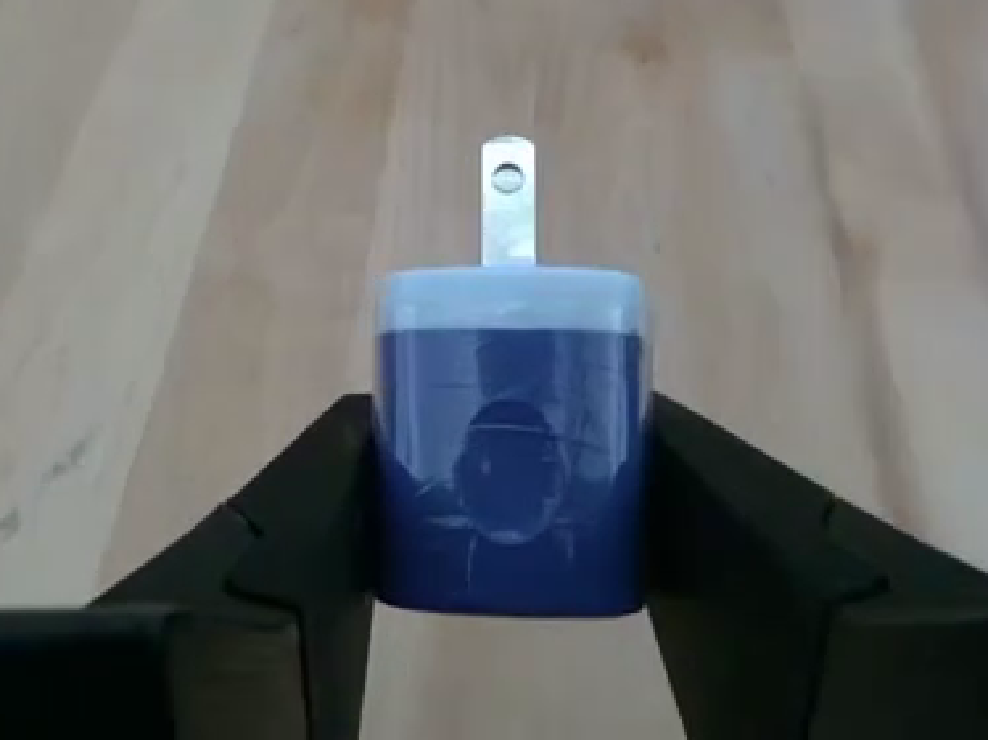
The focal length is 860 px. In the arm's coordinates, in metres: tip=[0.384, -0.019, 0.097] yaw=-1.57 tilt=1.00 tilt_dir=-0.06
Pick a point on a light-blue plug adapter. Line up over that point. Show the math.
Light-blue plug adapter: at (505, 437)
Going straight down, the gripper lands at: (492, 423)
Gap right in the picture ≈ -0.003 m
Gap up in the picture ≈ -0.013 m
Picture right, in the arm's axes = (cos(yaw), sin(yaw)) = (cos(-1.57), sin(-1.57)) = (0.001, -1.000)
Picture up, in the arm's axes = (-sin(yaw), cos(yaw)) = (1.000, 0.001)
Move = gap right × picture right + gap up × picture up = -0.003 × (0.001, -1.000) + (-0.013) × (1.000, 0.001) = (-0.013, 0.003) m
Target = tip + move = (0.384, -0.019) + (-0.013, 0.003) = (0.371, -0.016) m
Distance to move = √((-0.013)² + 0.003²) = 0.013 m
Lined up before the move (within 0.02 m)? 0.013 < 0.02, so yes
